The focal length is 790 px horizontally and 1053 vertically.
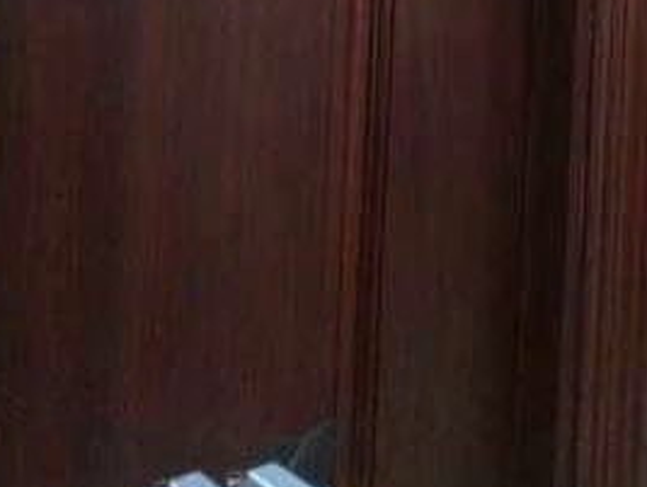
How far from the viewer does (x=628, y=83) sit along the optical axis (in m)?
0.512

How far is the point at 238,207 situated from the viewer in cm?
62.9

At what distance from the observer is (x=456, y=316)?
0.639 metres

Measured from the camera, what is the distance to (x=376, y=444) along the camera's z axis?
64.5 centimetres

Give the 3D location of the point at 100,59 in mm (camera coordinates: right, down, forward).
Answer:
(-159, -103, 618)

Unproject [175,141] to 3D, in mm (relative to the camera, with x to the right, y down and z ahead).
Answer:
(-107, -59, 624)

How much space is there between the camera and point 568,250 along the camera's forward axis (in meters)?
0.542

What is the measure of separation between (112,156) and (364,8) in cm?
20.6

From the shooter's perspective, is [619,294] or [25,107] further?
[25,107]

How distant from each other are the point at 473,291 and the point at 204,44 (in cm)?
25.5

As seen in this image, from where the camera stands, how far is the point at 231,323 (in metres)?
0.635

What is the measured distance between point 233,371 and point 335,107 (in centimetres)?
17.2

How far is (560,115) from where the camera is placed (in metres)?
0.556

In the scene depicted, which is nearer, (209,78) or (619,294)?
(619,294)

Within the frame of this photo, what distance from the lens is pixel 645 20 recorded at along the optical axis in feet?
1.668

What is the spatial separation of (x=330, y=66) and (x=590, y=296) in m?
0.242

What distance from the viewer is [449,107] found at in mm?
628

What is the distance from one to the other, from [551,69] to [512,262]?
12.6cm

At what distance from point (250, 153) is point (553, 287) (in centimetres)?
24.4

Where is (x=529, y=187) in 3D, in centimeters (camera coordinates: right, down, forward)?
(16.6, -3.4, 61.2)
